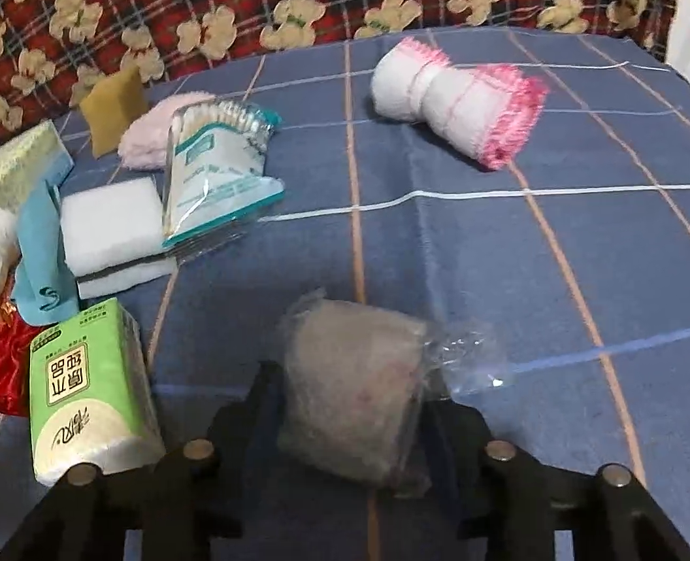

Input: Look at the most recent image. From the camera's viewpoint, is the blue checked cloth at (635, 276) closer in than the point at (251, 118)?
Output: Yes
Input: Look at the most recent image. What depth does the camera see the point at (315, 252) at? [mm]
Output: Around 182 millimeters
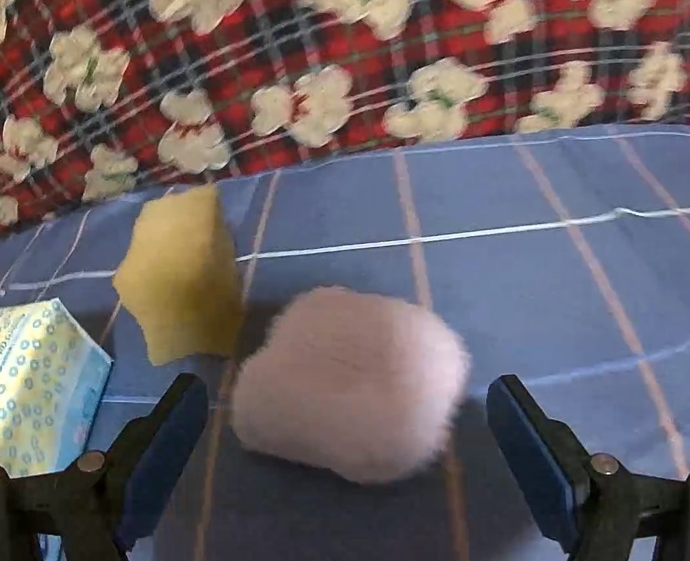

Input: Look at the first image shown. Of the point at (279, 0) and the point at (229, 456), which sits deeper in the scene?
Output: The point at (279, 0)
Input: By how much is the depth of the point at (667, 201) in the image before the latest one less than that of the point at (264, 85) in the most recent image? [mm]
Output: 87 millimeters
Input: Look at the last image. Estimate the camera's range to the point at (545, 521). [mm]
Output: Around 69 millimeters
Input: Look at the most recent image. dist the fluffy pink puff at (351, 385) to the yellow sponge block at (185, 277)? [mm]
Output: Around 76 millimeters
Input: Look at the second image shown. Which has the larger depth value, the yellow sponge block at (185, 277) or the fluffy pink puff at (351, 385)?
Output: The yellow sponge block
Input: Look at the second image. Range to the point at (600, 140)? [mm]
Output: Around 252 millimeters
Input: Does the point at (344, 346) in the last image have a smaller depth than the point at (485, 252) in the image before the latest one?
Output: Yes
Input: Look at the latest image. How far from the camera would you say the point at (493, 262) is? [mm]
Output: Around 194 millimeters
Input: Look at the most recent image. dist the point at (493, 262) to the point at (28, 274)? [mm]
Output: Around 357 millimeters
